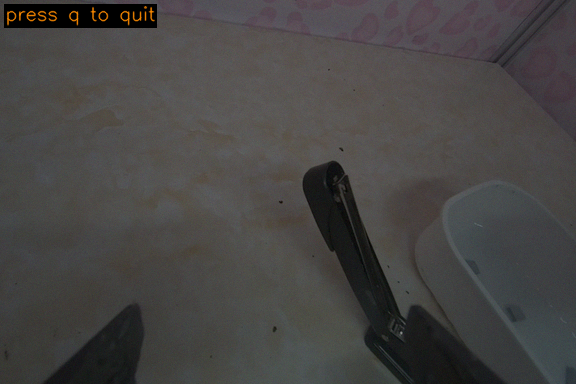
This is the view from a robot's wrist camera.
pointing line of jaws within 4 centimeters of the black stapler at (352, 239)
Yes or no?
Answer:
No
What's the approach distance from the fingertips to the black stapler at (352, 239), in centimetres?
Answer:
10.3 centimeters
